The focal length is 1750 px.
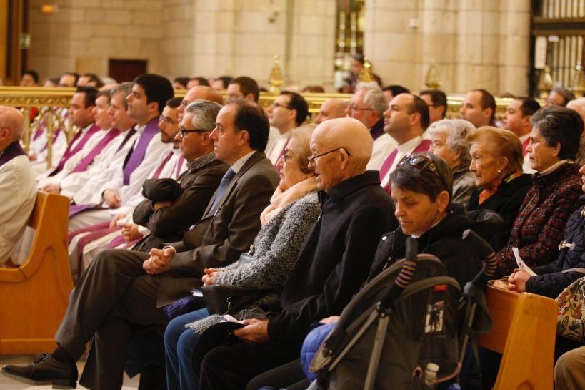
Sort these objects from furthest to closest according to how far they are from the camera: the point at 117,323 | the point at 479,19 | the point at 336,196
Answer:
the point at 479,19 > the point at 117,323 > the point at 336,196

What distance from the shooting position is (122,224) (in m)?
10.8

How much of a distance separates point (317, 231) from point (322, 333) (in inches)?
46.0

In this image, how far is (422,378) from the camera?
5382 mm

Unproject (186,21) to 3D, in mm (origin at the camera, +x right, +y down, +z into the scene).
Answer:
(-1736, -2831, 28637)

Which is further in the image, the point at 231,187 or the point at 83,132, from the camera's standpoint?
the point at 83,132

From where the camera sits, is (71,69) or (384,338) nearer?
(384,338)

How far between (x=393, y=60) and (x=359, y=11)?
20.6 ft

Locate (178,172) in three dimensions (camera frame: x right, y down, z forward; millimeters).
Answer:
(-737, -148, 11380)

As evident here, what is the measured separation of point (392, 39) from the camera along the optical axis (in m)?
21.9

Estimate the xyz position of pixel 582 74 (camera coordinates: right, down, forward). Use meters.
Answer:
(2.77, -1.15, 16.73)

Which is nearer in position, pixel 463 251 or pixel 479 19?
pixel 463 251

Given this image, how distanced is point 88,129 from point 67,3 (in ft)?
49.6

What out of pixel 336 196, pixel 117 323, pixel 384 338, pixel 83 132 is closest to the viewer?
pixel 384 338

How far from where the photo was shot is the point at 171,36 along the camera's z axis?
2929 cm

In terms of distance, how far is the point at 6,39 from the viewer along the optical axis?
1072 inches

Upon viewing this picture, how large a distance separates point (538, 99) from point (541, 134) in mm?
9957

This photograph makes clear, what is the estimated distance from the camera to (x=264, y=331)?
6.74m

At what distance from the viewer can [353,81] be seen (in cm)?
2226

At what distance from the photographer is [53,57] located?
95.9ft

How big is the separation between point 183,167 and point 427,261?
6.03 m

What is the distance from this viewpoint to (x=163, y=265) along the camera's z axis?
8.25 m

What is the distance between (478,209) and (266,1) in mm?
18561
